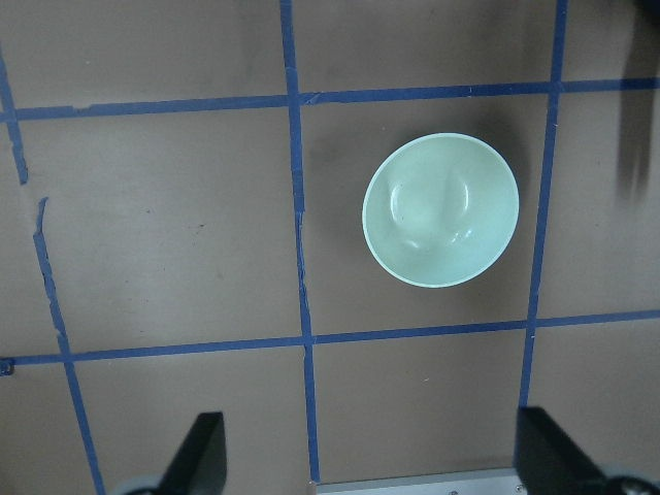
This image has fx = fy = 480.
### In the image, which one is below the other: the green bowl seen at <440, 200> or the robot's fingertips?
The robot's fingertips

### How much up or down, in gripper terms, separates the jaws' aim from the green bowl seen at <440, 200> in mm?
69 mm up

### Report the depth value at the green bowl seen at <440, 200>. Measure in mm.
Roughly 458 mm

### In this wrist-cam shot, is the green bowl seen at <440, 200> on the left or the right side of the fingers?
Right

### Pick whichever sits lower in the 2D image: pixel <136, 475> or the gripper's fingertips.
Pixel <136, 475>

